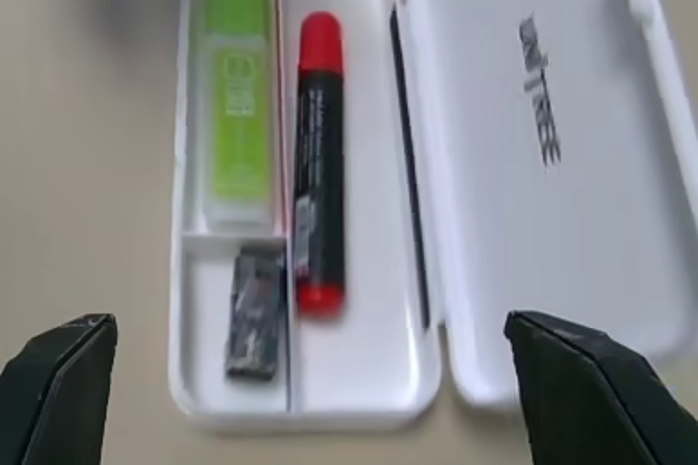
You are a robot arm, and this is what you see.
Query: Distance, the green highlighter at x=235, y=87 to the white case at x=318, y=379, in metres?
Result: About 0.116 metres
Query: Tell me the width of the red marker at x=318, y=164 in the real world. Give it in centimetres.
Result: About 1.7 centimetres
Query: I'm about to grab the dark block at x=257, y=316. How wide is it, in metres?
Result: About 0.018 metres
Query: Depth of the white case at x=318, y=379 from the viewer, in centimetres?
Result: About 23.7 centimetres
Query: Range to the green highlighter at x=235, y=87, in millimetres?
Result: About 270 millimetres
